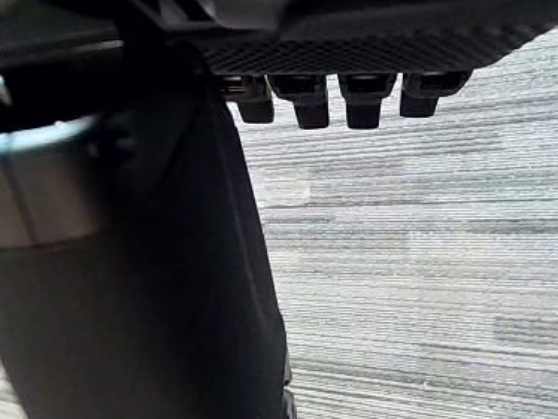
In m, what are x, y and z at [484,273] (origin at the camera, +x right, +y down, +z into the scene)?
(0.245, 0.077, 0.525)

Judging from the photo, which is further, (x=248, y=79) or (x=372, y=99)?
(x=372, y=99)

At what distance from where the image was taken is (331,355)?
0.605 meters

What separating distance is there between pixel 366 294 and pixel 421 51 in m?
0.544

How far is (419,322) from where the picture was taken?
21.89 inches

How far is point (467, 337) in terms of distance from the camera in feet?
1.746

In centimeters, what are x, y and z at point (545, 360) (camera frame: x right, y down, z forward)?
(30.1, 17.0, 49.6)

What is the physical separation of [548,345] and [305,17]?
0.563 metres

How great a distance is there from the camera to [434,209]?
551 millimetres

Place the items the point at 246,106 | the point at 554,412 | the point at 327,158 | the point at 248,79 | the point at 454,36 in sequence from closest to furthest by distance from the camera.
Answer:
the point at 454,36
the point at 248,79
the point at 246,106
the point at 554,412
the point at 327,158

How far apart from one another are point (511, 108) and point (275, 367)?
0.544 metres

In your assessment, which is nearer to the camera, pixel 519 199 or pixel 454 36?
pixel 454 36

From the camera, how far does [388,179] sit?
0.578 metres

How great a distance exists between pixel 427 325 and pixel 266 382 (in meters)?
0.532

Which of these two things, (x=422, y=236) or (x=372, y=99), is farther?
(x=422, y=236)

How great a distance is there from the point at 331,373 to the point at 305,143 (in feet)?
1.026

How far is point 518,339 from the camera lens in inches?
20.01

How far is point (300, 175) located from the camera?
2.079 ft

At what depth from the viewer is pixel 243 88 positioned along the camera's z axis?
100 mm

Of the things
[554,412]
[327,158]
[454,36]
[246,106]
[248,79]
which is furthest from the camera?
[327,158]

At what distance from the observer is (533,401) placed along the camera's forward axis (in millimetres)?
501

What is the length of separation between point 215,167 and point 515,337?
55.4cm

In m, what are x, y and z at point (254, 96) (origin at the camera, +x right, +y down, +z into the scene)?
(-0.006, -0.027, 0.108)
